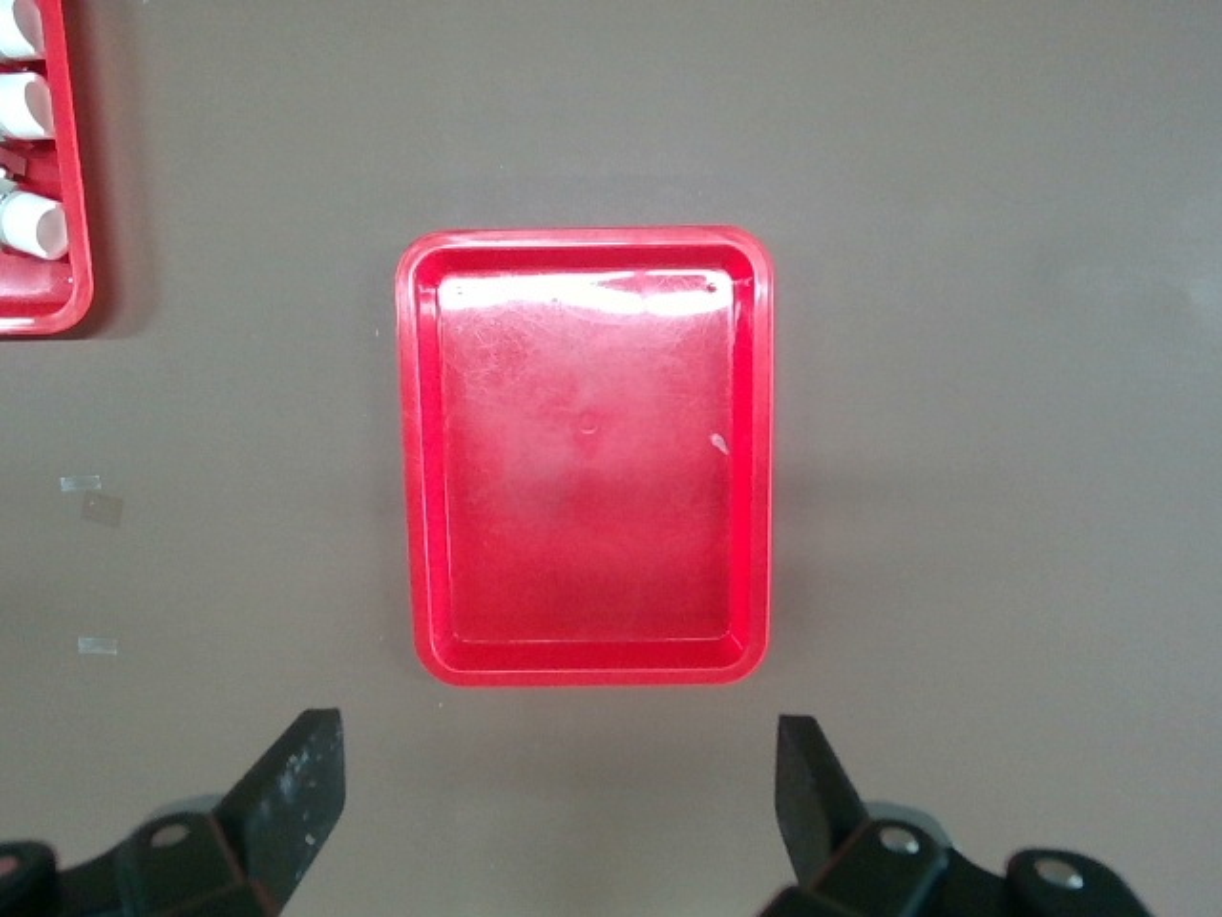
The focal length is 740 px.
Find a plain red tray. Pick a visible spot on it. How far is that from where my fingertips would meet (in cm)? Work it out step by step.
Where the fingertips would meet: pixel (567, 730), depth ≈ 16.4 cm
Plain red tray: pixel (585, 478), depth ≈ 56.4 cm
Ahead = object depth − fingertip depth = 56.4 − 16.4 = 40.0 cm
Right of the fingertips ≈ -1.3 cm
Down from the fingertips ≈ -4.7 cm
Distance = √(ahead² + right² + down²) = √(40.0² + (-1.3)² + (-4.7)²) = 40.3 cm
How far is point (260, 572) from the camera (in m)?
0.577
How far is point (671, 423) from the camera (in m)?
0.557
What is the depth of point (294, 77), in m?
0.528
